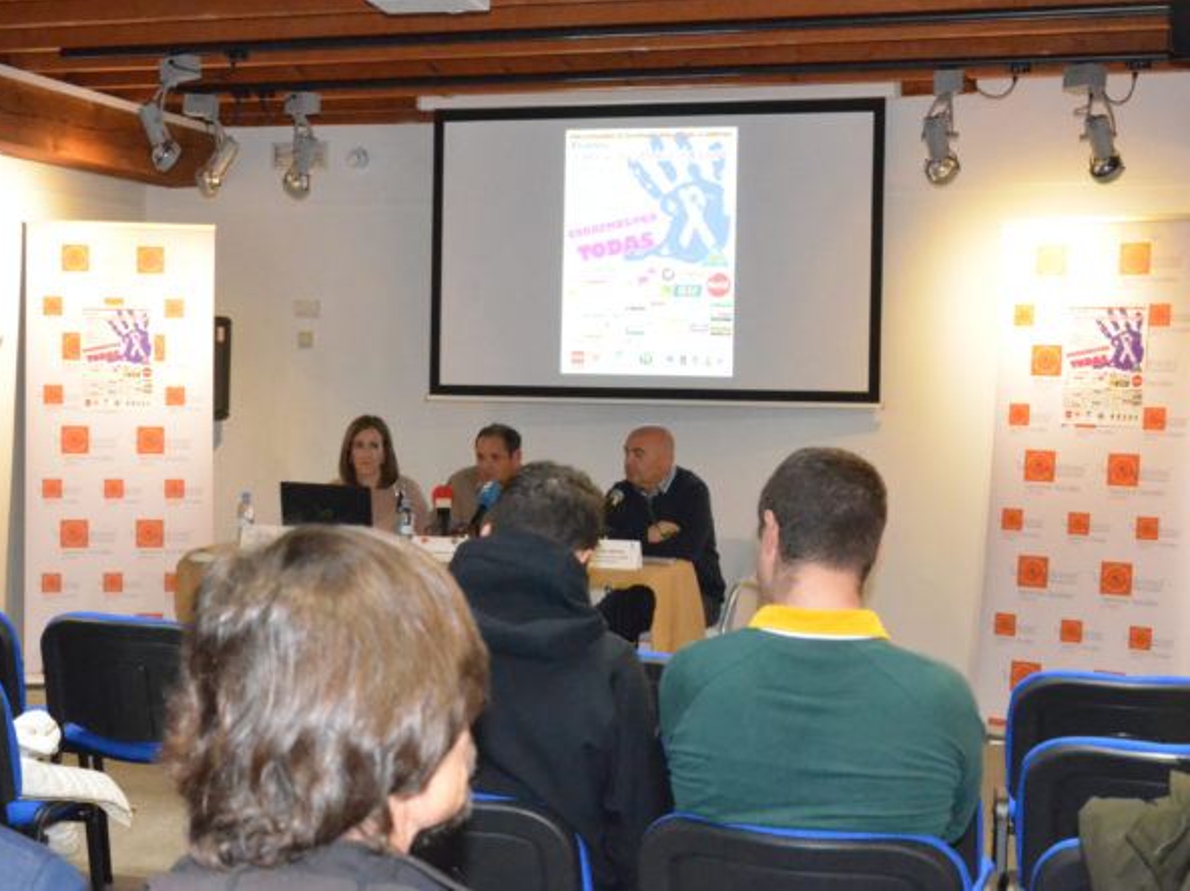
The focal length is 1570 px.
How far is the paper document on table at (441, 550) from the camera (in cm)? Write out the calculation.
Edge pixels: (410, 540), (465, 540)
Physical span parallel to the image plane: about 22.4 cm
Span in pixels = 465 - 410 = 55 px
Depth = focal length * physical span / span in pixels = 1570 * 22.4 / 55 = 639.4 cm
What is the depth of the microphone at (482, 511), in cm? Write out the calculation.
Edge pixels: (495, 481), (471, 536)
Physical span parallel to the image plane: about 25.3 cm
Span in pixels = sqrt((495 - 471)^2 + (536 - 481)^2) = 60 px
Depth = focal length * physical span / span in pixels = 1570 * 25.3 / 60 = 662.0 cm
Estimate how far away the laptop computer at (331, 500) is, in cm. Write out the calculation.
Edge pixels: (280, 503), (372, 503)
Physical span parallel to the image plane: about 38.1 cm
Span in pixels = 372 - 280 = 92 px
Depth = focal length * physical span / span in pixels = 1570 * 38.1 / 92 = 650.2 cm
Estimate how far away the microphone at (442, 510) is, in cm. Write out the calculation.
Edge pixels: (442, 484), (442, 535)
Physical span parallel to the image plane: about 22.2 cm
Span in pixels = 535 - 484 = 51 px
Depth = focal length * physical span / span in pixels = 1570 * 22.2 / 51 = 683.4 cm
